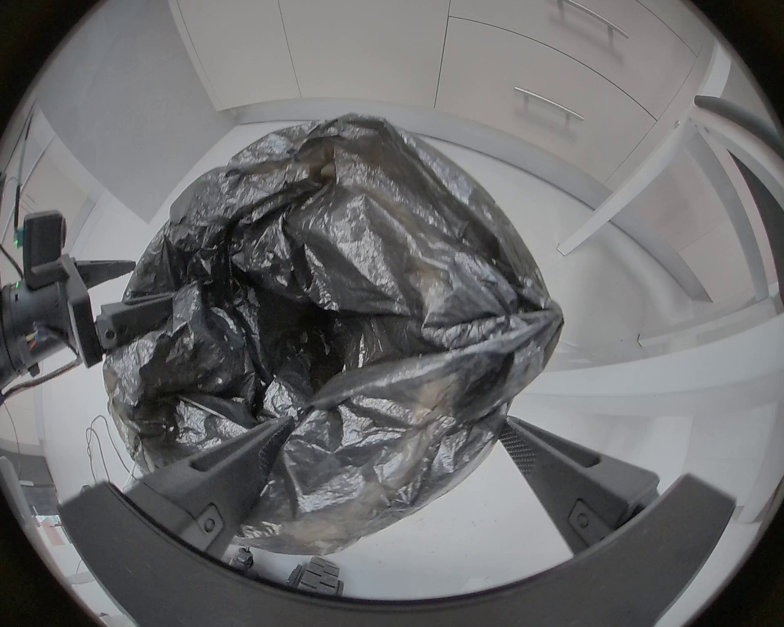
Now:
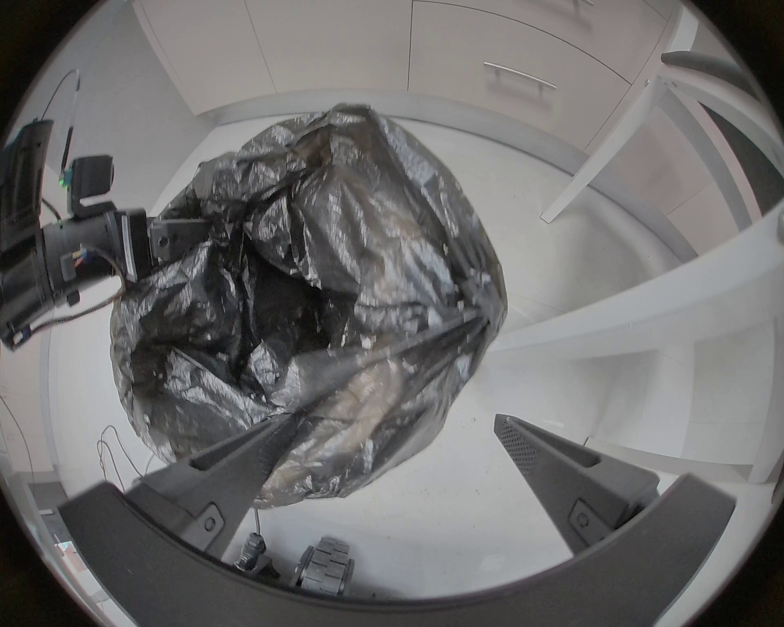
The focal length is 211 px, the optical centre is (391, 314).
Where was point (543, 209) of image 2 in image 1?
[561, 240]
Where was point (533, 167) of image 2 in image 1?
[552, 197]
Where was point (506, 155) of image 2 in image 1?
[527, 182]
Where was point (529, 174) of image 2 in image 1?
[548, 203]
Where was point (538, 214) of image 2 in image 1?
[555, 246]
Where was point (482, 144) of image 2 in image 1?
[504, 170]
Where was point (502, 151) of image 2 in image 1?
[522, 178]
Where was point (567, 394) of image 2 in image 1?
[571, 430]
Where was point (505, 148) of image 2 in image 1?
[526, 175]
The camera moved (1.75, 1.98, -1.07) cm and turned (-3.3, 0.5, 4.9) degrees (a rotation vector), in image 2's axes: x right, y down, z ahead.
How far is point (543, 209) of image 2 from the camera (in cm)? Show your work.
Match in image 1: (561, 240)
Lens distortion: too large to triangulate
Depth by eye ~ 40.3 cm
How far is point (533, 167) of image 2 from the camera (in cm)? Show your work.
Match in image 1: (552, 197)
Lens distortion: too large to triangulate
Depth by eye ~ 43.6 cm
